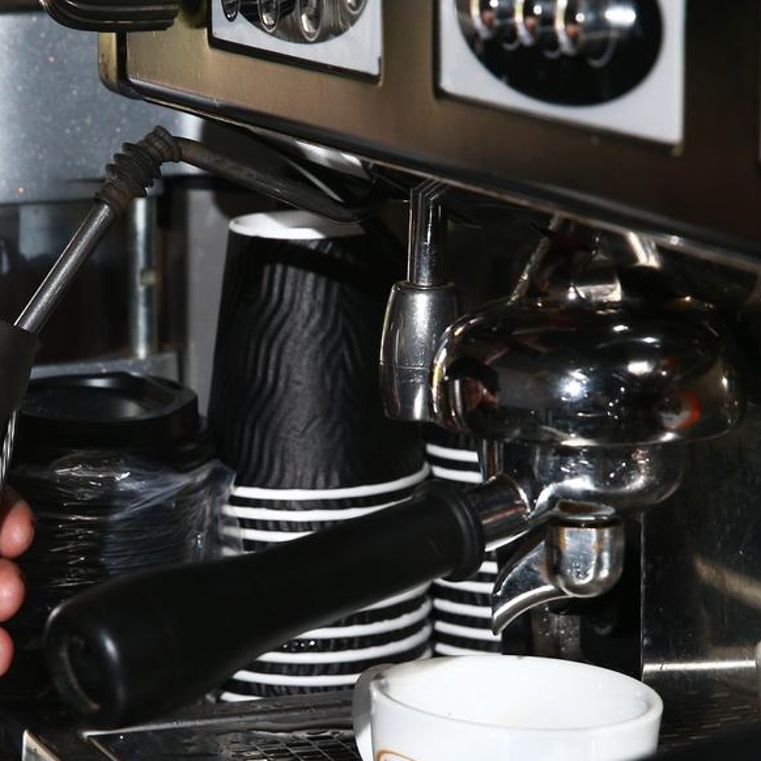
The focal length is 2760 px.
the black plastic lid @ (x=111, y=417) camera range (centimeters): 111
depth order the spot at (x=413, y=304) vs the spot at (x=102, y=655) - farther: spot at (x=413, y=304)
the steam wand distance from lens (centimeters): 92
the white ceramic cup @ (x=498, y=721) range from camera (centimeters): 88
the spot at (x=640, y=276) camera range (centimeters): 82
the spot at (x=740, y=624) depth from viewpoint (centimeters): 90
